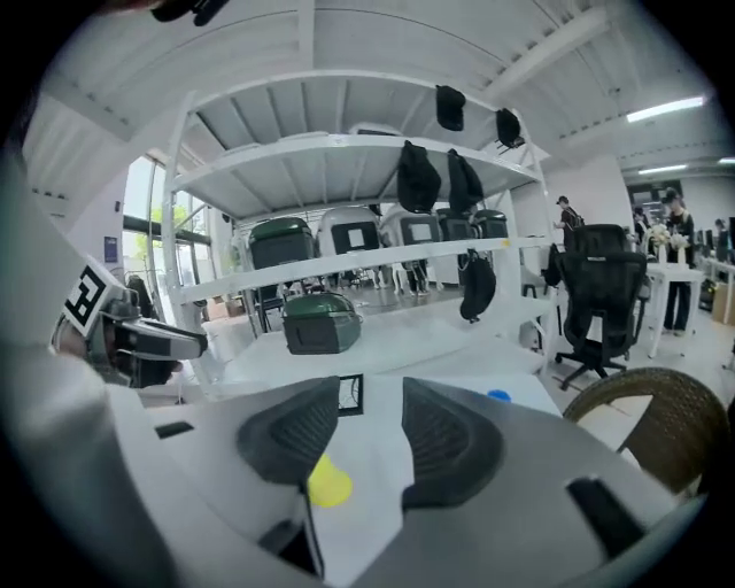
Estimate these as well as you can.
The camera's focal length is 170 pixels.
Input: How far back from the lens is point (370, 320)?
A) 2564 mm
B) 1664 mm
C) 1080 mm
Output: C) 1080 mm
Input: What's the depth of point (423, 334) in this frame?
A) 1264 mm
B) 779 mm
C) 2052 mm
Output: B) 779 mm
Input: Depth estimate for point (302, 278), please.
A) 923 mm
B) 509 mm
Output: B) 509 mm
Input: How far does point (325, 310) lie from the point of view of this shot?
A) 244 mm
B) 149 mm
C) 660 mm
D) 402 mm
Output: C) 660 mm
